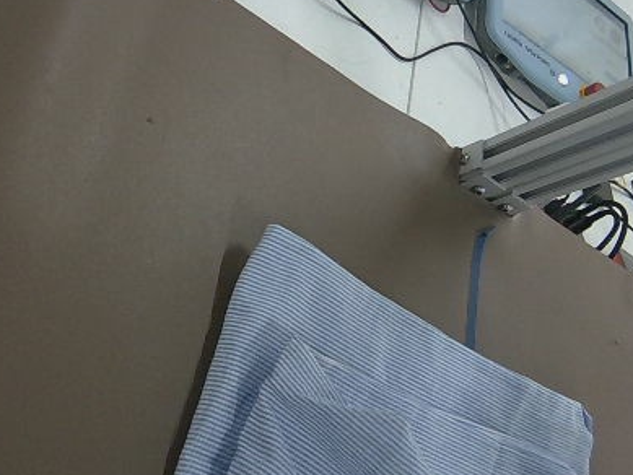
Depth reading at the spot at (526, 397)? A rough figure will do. 22 in
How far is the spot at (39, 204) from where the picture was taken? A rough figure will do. 14 in
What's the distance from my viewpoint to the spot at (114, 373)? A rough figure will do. 15 in
